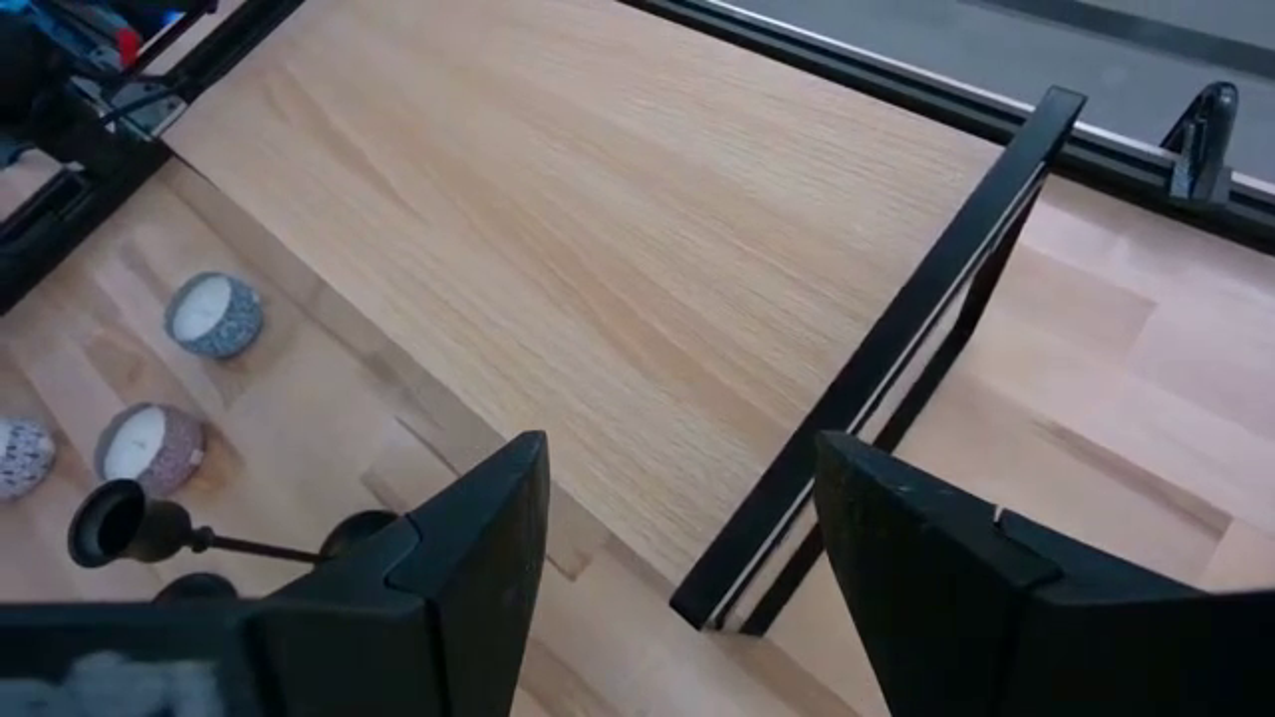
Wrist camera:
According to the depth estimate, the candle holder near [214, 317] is 45.8 cm from the camera.
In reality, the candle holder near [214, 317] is 6.1 cm wide.
